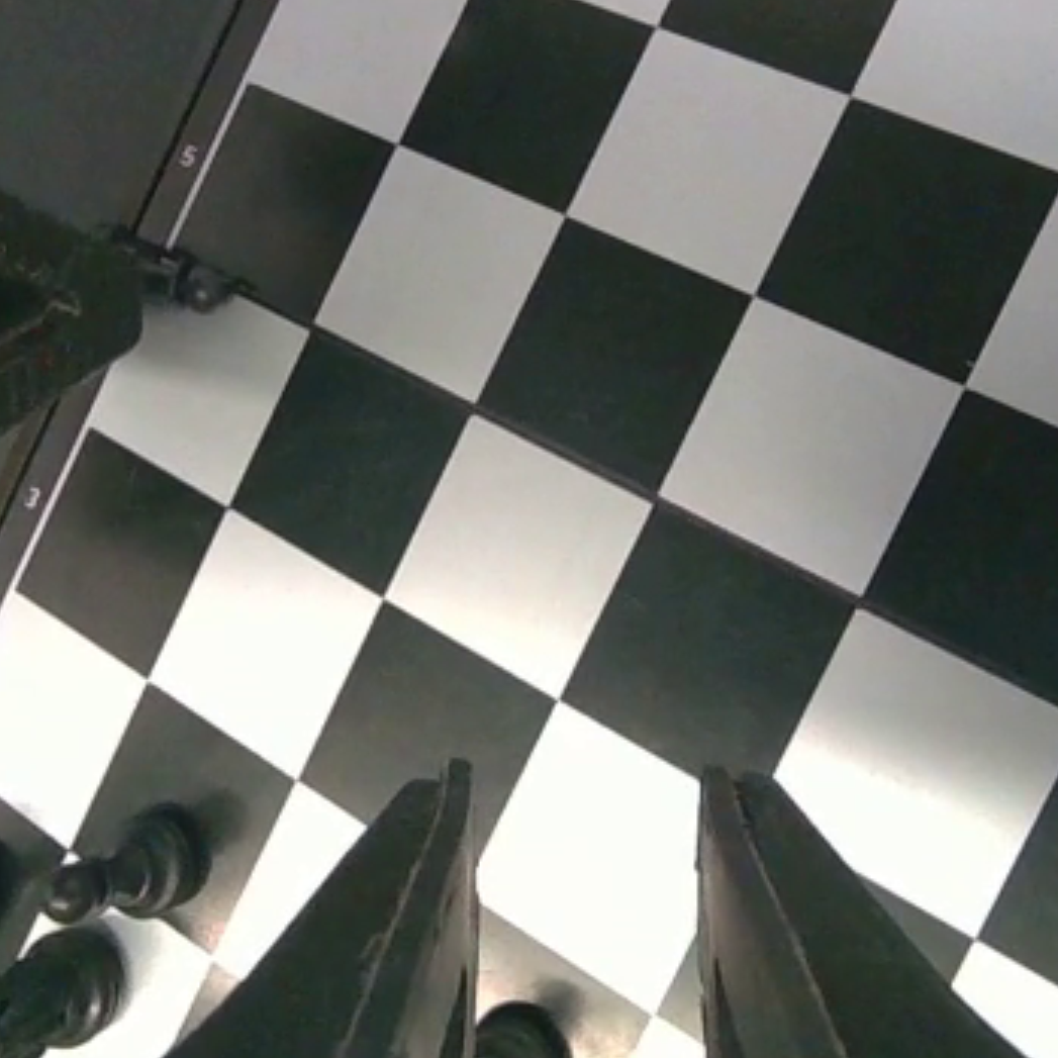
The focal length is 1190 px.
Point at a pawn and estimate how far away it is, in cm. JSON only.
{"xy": [156, 871], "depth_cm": 18.3}
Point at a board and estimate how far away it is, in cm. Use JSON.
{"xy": [871, 195], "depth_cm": 16.6}
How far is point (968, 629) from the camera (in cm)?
15.6
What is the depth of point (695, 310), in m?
0.172
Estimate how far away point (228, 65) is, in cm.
20.2
